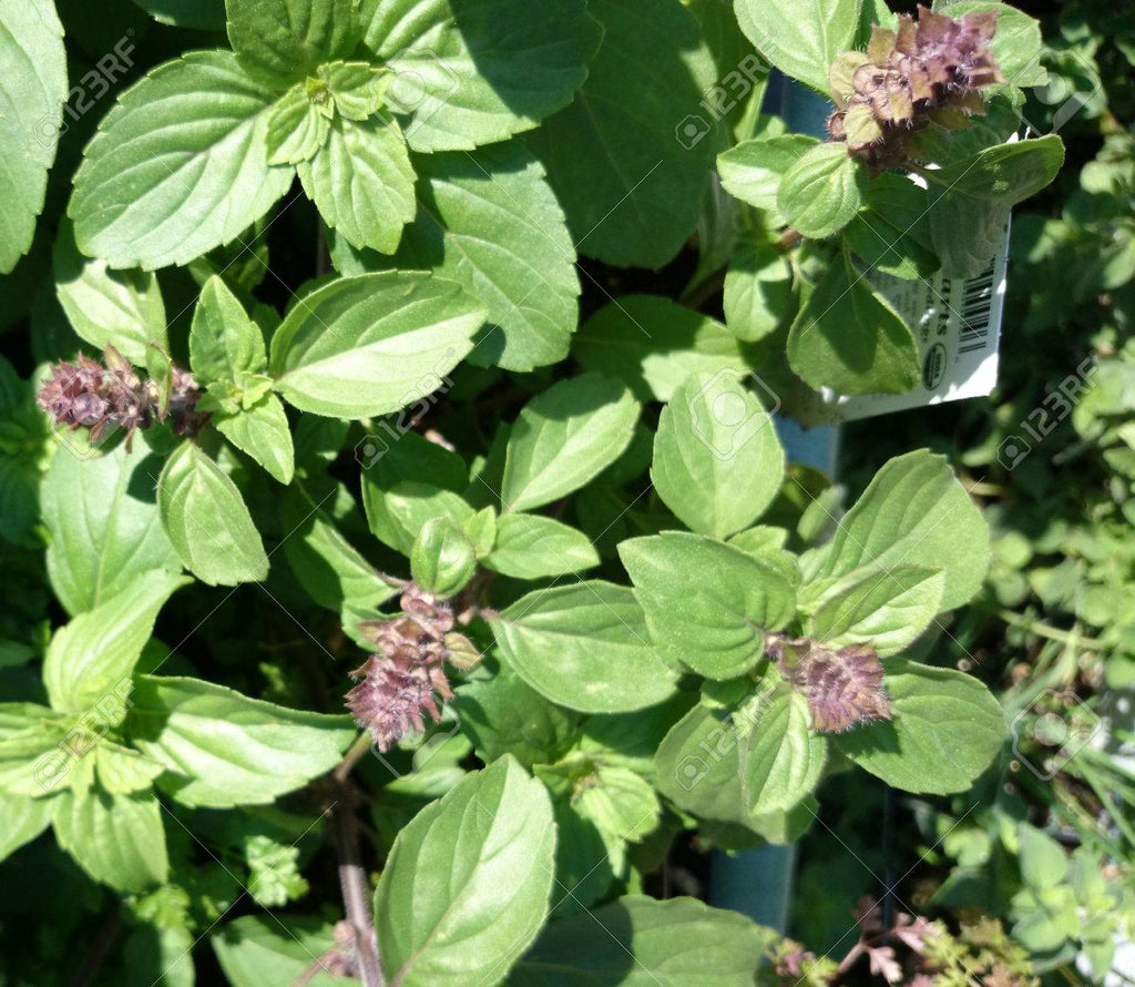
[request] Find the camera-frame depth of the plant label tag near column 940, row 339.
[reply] 17.6 inches from the camera.
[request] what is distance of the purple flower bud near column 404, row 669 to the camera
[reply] 15.0 inches.
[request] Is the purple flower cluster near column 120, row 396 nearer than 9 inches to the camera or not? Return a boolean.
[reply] False
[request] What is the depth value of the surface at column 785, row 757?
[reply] It's roughly 15.4 inches from the lens.
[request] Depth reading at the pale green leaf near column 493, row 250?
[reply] Its depth is about 16.3 inches.
